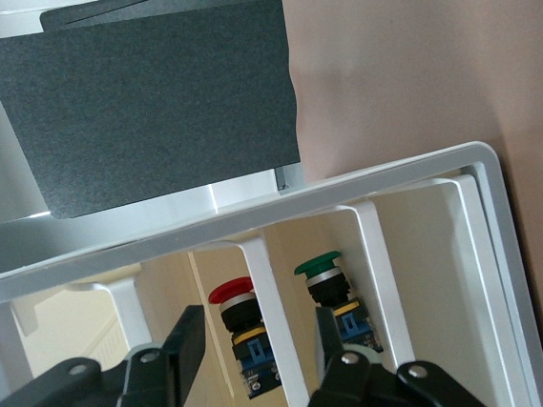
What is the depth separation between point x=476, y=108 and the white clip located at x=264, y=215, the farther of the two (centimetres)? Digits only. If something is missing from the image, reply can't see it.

can't see it

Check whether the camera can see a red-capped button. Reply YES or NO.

YES

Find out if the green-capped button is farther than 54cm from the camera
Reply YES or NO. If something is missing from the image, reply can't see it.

NO

